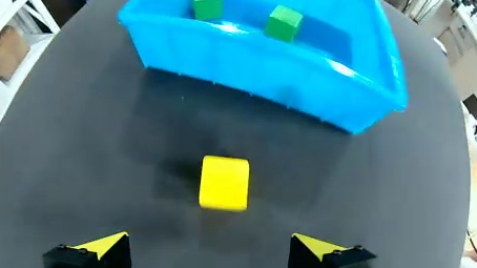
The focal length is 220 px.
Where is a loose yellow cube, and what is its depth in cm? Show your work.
Position in the image: (225, 183)
Endpoints: (222, 209), (227, 158)
Span in pixels = √((227 - 222)² + (209 - 158)²) = 51 px
Actual span ≈ 3.3 cm
Depth = focal length · actual span / span in pixels = 220 · 3.3 / 51 = 14.2 cm
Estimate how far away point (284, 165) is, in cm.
17.5
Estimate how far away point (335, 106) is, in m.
0.15
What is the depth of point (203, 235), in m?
0.16
